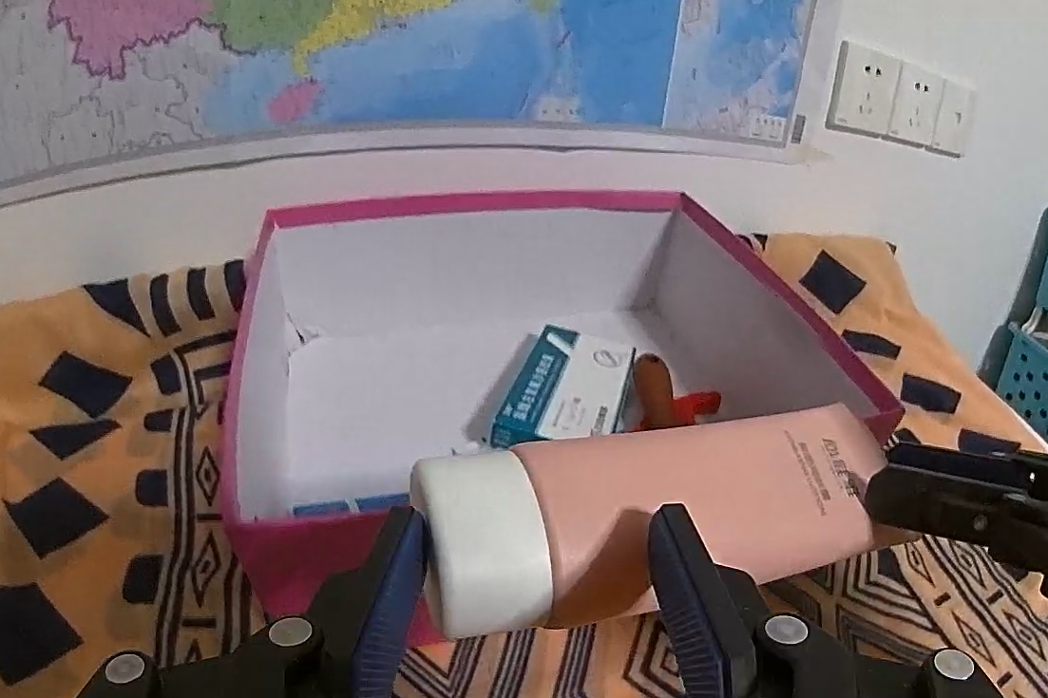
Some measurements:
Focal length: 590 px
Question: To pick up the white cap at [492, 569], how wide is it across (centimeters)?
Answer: I'd say 2.3 centimeters.

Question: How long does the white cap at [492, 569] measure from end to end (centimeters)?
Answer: Roughly 3.9 centimeters.

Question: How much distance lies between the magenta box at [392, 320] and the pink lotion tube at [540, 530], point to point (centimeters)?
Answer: I'd say 31.4 centimeters.

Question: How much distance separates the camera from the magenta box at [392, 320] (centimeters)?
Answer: Roughly 40.6 centimeters from the viewpoint.

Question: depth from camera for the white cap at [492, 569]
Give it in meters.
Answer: Around 0.112 meters.

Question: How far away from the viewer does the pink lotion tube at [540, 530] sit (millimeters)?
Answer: 118 millimeters.

